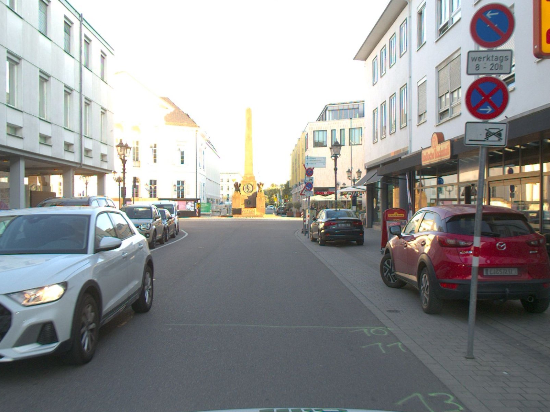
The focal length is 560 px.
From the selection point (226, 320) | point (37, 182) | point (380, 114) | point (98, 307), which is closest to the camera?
point (98, 307)

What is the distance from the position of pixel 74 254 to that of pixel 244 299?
3.80 meters

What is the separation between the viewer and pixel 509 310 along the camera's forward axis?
27.2 ft

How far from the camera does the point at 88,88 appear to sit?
32225 mm

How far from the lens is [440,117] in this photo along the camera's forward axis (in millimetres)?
22671

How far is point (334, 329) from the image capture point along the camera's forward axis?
7.05 metres

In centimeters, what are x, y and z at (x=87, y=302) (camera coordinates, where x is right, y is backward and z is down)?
(-178, -527, 88)

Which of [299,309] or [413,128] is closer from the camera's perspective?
[299,309]

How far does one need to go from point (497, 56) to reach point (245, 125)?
187 ft

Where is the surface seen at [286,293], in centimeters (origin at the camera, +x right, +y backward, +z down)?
(19, -982, 147)

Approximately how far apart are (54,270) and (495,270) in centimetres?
552

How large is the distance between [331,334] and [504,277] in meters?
2.53

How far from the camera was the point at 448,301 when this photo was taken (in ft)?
25.9

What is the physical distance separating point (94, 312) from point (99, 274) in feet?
1.19

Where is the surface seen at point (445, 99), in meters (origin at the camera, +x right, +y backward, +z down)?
(6.72, -21.86, -4.03)

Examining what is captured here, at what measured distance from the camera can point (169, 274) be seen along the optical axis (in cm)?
1226

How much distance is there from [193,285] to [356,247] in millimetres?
11281

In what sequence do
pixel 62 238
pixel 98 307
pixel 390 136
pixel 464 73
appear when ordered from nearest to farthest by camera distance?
pixel 98 307
pixel 62 238
pixel 464 73
pixel 390 136

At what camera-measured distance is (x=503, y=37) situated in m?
5.33

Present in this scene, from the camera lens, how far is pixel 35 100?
24686 millimetres

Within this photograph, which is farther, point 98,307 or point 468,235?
point 468,235

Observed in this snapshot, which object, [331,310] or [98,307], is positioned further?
[331,310]

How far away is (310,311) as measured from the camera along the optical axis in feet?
26.8
